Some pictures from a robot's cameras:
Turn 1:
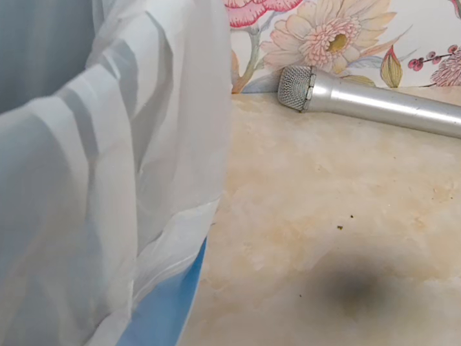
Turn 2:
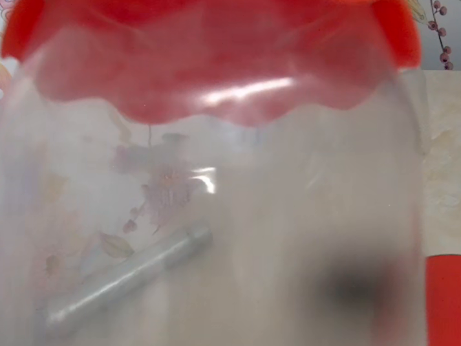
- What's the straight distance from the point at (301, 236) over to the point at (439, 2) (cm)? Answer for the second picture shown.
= 74.7
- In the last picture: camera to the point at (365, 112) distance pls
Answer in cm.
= 8.8
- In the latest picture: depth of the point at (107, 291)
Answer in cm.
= 6.6
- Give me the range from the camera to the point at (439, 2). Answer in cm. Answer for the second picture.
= 69.8
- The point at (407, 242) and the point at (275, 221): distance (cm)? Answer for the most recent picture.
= 2.3
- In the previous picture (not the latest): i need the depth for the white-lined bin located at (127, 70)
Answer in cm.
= 10.7
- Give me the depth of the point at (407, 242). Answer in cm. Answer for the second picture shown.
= 7.5
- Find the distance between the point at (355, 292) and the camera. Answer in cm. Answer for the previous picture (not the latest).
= 37.0
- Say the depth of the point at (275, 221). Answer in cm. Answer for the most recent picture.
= 7.0
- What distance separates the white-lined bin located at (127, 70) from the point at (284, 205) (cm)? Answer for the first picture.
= 32.6
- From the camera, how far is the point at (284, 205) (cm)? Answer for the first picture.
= 41.9
